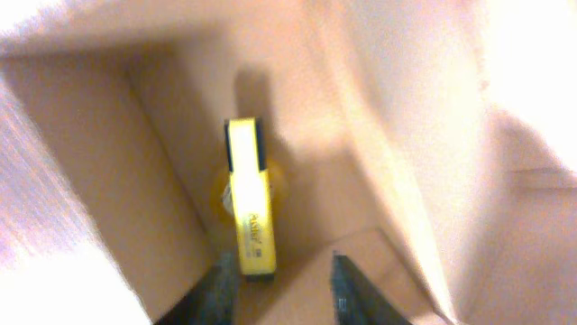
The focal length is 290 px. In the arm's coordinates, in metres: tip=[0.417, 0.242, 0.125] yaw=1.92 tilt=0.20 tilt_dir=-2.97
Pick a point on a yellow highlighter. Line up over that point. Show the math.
Yellow highlighter: at (243, 129)
Spot straight below the gripper: (280, 167)
Offset right in the picture ≈ -0.023 m
Offset up in the picture ≈ 0.034 m
Picture right, in the arm's axes = (cos(yaw), sin(yaw)) = (cos(1.92), sin(1.92)) = (-0.342, 0.940)
Picture up, in the arm's axes = (-sin(yaw), cos(yaw)) = (-0.940, -0.342)
Move = offset right × picture right + offset up × picture up = -0.023 × (-0.342, 0.940) + 0.034 × (-0.940, -0.342) = (-0.024, -0.033) m
Goal = tip + move = (0.417, 0.242) + (-0.024, -0.033) = (0.393, 0.209) m
Distance to move = √((-0.024)² + (-0.033)²) = 0.041 m
Lined up before moving (within 0.02 m)? 0.041 ≥ 0.02, so no
